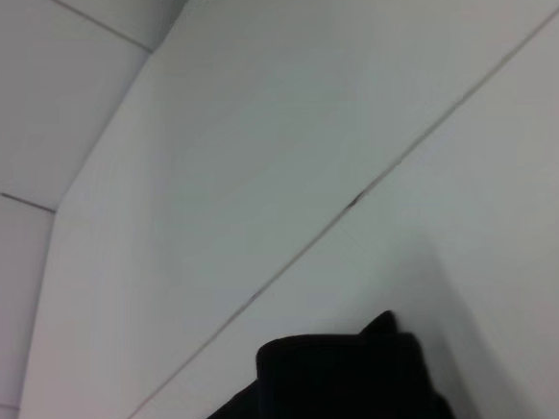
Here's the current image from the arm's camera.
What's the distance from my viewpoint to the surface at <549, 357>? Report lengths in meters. 0.226 m.
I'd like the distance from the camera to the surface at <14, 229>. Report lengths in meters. 1.058 m.
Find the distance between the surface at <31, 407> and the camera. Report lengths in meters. 0.825 m.
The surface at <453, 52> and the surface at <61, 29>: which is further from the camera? The surface at <61, 29>.
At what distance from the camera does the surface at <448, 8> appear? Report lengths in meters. 0.352 m.
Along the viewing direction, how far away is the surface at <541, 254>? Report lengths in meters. 0.244 m.
